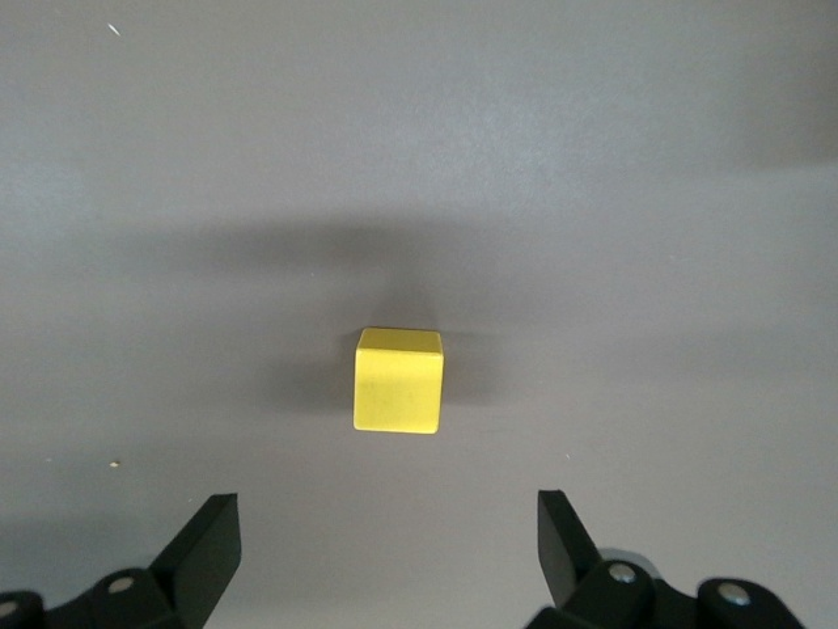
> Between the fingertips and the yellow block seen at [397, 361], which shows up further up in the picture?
the yellow block seen at [397, 361]
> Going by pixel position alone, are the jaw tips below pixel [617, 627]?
no
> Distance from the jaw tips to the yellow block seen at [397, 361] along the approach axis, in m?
0.132
